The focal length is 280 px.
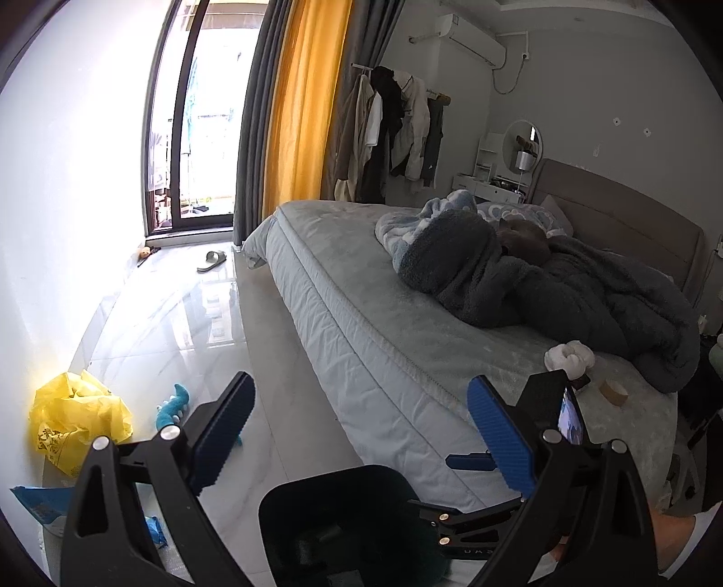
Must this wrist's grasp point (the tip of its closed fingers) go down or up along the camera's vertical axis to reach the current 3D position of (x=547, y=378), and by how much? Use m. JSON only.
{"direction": "down", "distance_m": 0.021}

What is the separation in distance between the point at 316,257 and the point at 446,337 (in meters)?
0.391

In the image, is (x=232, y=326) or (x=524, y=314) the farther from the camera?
(x=232, y=326)

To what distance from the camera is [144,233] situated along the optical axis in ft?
5.085

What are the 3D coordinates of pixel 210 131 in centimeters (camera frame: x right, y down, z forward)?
(-108.9, -123.2, 155.2)

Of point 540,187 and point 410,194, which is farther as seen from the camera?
point 410,194

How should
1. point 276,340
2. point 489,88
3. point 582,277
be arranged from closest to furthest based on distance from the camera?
point 582,277
point 276,340
point 489,88

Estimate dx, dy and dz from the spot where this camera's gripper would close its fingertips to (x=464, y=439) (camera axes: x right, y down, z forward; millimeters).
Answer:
(119, 124, 140)

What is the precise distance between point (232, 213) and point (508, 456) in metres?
2.276

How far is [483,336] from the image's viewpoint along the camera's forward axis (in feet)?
1.365

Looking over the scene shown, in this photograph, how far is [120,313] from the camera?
3.124ft

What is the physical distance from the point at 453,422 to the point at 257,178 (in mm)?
1771

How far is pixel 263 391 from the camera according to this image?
0.792 metres

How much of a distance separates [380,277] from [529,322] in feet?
1.034

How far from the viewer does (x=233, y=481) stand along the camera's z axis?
0.513 m

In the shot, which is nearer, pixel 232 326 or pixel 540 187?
pixel 232 326

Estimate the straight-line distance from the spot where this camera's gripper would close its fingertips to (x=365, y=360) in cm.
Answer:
31.3

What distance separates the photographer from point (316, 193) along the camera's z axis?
6.090ft

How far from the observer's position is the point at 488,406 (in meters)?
0.092

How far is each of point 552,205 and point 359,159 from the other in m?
1.379

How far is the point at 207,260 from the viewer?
1.483 metres

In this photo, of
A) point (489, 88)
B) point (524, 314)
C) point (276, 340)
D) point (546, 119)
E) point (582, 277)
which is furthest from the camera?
point (489, 88)

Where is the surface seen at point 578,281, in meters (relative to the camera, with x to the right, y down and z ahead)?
(0.496, -0.040, 0.484)

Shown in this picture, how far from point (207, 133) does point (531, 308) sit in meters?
2.188

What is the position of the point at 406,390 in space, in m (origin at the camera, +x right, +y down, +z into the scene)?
(0.063, 0.122, 0.355)

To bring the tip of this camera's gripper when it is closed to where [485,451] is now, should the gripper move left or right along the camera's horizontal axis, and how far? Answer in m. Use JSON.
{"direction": "right", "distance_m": 0.136}

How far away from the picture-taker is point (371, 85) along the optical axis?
4.612 ft
